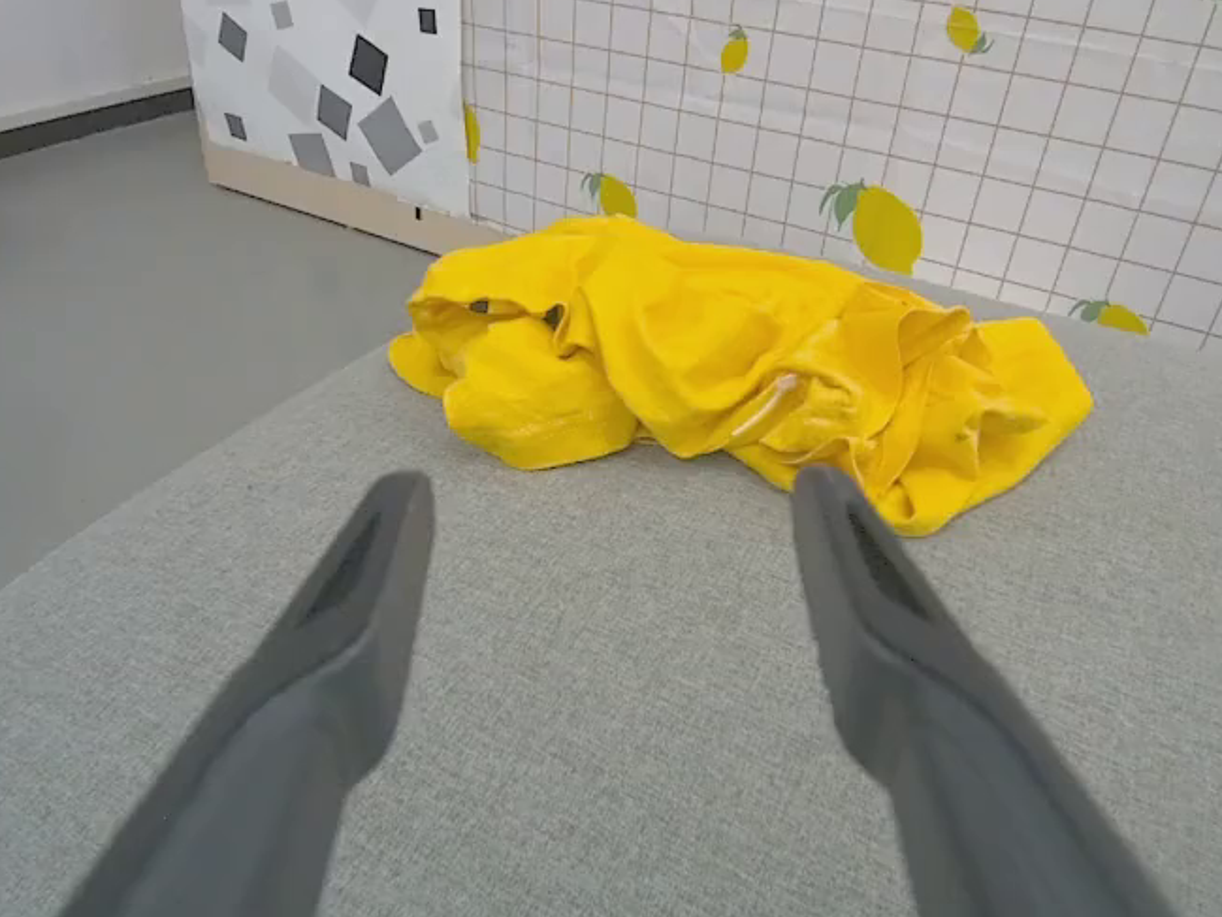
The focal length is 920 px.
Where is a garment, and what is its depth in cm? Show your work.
Position in the image: (607, 332)
Opposite edges: (412, 315), (1074, 428)
Apparent size = √((1074 − 412)² + (428 − 315)²) = 672 px
True size ≈ 25.8 cm
Distance from the camera = focal length × true size / apparent size = 920 × 25.8 / 672 = 35.3 cm
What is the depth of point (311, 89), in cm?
135.5
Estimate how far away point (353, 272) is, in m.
1.366
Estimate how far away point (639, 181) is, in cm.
114.6
